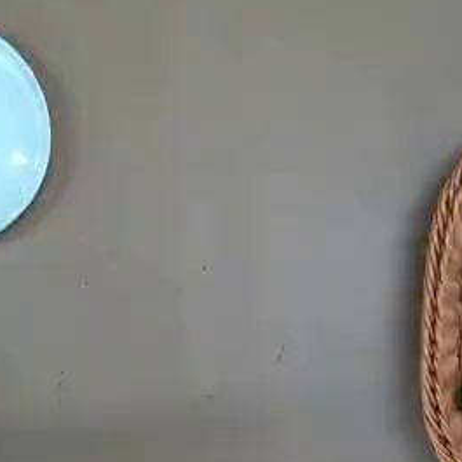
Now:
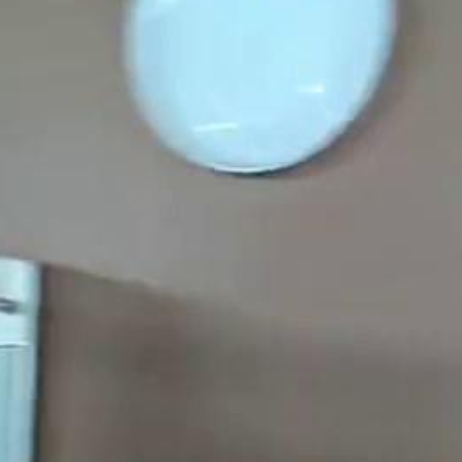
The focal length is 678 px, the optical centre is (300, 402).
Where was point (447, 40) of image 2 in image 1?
[93, 130]
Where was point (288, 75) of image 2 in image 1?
out of view
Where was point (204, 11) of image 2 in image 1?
out of view
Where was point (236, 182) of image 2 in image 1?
out of view
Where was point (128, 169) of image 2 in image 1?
out of view
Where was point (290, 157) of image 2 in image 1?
out of view
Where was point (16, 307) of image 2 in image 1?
out of view
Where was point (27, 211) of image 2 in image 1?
out of view
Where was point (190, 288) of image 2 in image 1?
out of view
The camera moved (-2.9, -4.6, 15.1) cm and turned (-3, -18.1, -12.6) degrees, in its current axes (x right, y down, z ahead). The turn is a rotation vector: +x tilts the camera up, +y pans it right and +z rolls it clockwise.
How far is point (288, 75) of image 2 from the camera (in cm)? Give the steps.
Match in image 1: out of view, so can't triangulate
Depth by eye: about 45.7 cm
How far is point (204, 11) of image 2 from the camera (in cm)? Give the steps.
Match in image 1: out of view, so can't triangulate
Depth by eye: about 46.8 cm
